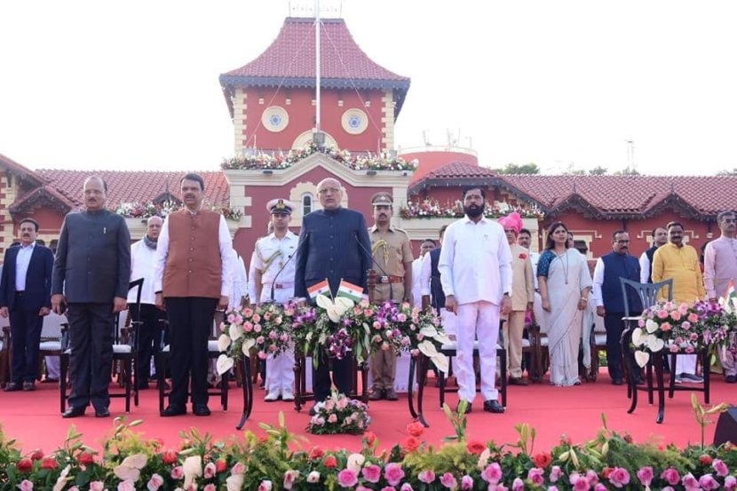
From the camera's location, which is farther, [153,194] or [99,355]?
[153,194]

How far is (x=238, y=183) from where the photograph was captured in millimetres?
20219

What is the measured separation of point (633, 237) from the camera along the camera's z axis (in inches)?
931

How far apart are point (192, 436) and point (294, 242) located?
162 inches

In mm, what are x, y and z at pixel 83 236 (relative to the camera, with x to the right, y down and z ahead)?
(-2203, -69, 5852)

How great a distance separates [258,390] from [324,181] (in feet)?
10.2

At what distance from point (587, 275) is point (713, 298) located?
132 centimetres

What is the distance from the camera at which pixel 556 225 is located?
882 centimetres

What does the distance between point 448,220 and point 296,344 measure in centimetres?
1576

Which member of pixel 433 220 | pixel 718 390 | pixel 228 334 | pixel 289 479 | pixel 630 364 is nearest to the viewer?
pixel 289 479

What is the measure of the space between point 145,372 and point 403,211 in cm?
1329

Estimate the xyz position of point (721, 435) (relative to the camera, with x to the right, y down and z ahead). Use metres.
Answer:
(1.82, 0.98, 3.90)

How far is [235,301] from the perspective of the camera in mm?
8305

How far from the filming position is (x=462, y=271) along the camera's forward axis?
20.5 feet

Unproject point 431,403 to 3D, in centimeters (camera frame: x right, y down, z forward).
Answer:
(57, 143, 682)

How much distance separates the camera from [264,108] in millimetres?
26625

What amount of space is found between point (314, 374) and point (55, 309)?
6.88 ft

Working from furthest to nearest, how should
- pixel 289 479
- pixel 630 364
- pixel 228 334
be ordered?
1. pixel 630 364
2. pixel 228 334
3. pixel 289 479

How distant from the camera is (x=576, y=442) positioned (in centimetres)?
459

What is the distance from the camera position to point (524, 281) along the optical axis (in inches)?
336

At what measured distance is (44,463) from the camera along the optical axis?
11.0ft

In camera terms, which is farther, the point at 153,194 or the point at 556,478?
the point at 153,194
